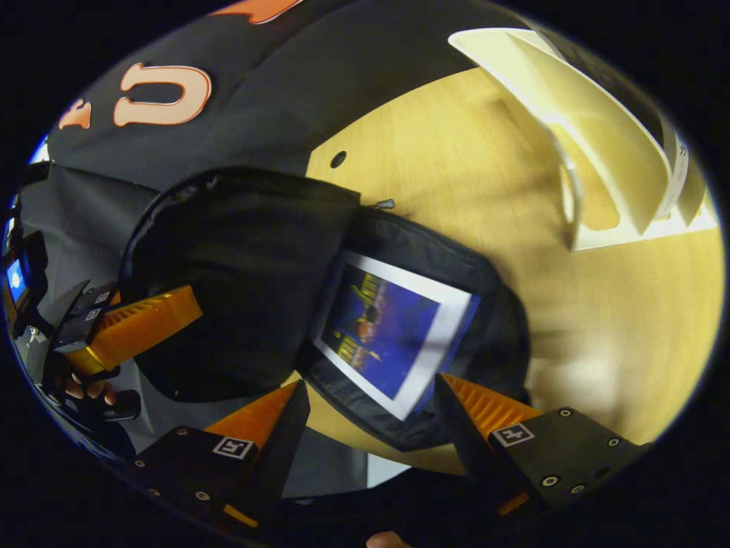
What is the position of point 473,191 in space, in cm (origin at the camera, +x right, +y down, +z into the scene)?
(13.7, -11.9, 27.2)

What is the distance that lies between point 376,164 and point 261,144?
1.332ft

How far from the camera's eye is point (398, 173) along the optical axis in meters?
0.38

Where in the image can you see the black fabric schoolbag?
[234, 266]

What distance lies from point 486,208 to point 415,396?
0.25m

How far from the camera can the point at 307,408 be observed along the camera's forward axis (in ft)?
0.44

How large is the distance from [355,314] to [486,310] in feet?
0.50

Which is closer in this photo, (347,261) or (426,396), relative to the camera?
(426,396)

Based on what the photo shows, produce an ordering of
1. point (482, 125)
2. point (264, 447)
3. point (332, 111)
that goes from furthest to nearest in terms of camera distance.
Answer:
point (332, 111)
point (482, 125)
point (264, 447)

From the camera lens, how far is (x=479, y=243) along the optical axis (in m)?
0.26

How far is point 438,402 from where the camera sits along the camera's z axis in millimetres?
129

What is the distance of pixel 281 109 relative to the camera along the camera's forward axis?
43.8cm

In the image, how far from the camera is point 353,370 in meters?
0.28

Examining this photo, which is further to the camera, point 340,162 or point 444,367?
point 340,162

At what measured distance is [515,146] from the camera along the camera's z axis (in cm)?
23.2

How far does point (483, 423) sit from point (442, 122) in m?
0.45

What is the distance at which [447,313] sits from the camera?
21.2 centimetres

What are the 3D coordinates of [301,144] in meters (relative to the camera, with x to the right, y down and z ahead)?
(-0.183, -0.433, 0.613)
